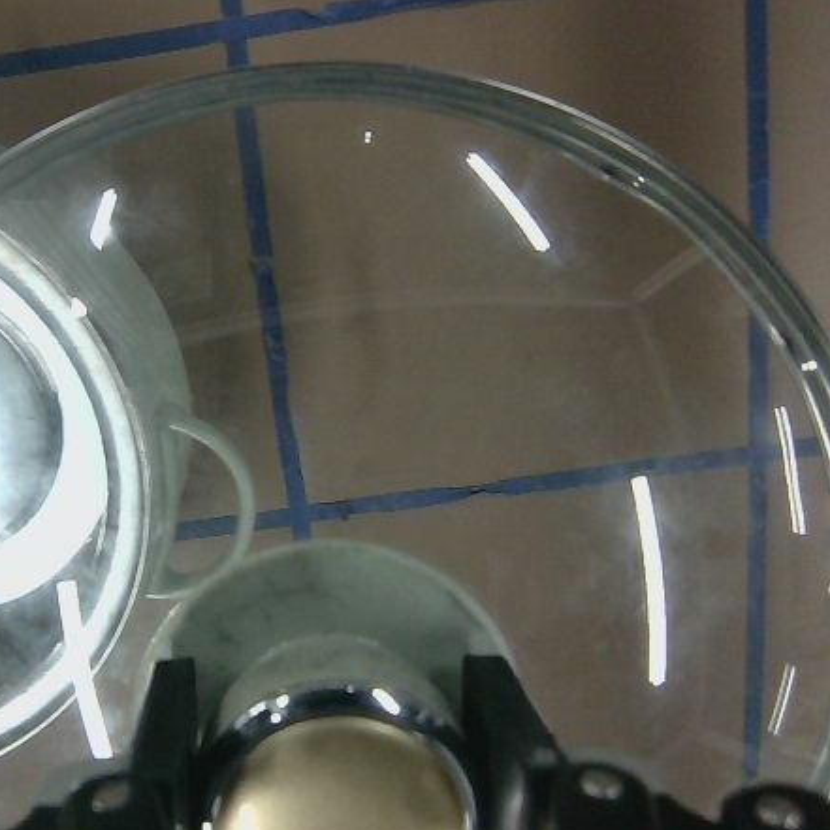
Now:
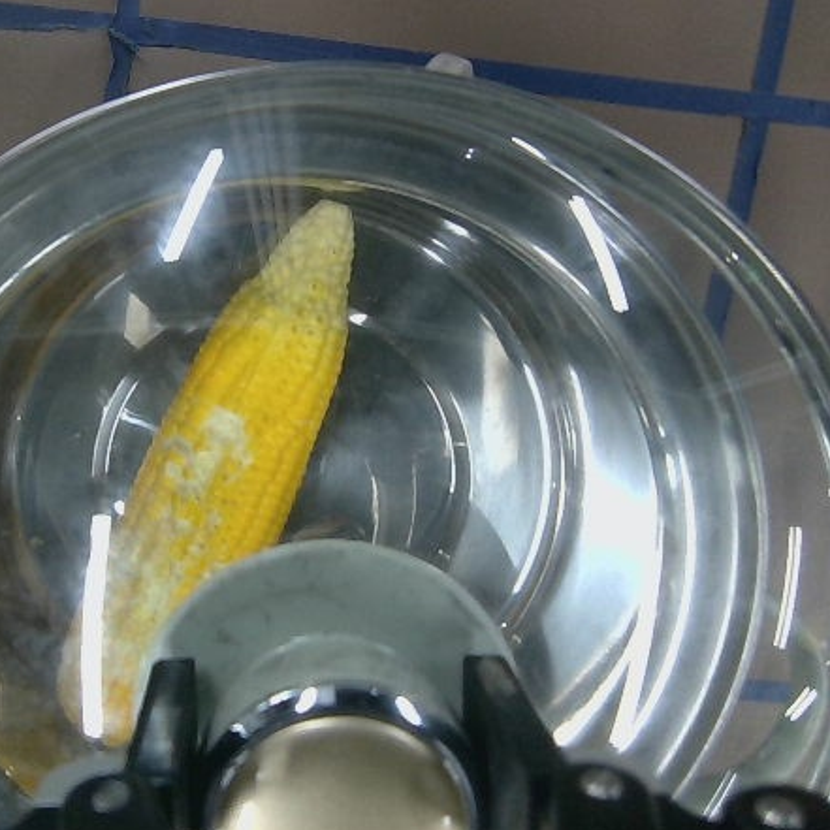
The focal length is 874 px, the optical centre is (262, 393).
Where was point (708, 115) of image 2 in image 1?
[194, 47]
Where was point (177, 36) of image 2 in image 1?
out of view
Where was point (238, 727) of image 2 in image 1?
moved
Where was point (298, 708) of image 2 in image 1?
moved
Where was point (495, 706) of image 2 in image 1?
on the gripper
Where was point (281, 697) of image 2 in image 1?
moved
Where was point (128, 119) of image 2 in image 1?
out of view
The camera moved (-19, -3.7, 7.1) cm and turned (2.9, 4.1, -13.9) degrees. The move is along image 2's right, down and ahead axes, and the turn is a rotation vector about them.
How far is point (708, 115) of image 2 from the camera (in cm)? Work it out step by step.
Match in image 1: (194, 47)
Lens distortion: small
With the camera's turn undone = (194, 47) rotated by (-2.9, -4.1, 13.9) degrees = (212, 82)
Disparity in x = 212 - 708 = -496 px
Pixels from centre = 212 - 262 = -50 px
Depth = (focal length * move right - pixels from centre * move ahead) / disparity = (874 * (-19) - (-50) * 7.1) / (-496) = (-16606 - (-355)) / (-496) = -16251 / (-496) = 32.8 cm
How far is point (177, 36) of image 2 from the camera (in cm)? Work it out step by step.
Match in image 1: out of view, so can't triangulate
Estimated depth: about 32.0 cm
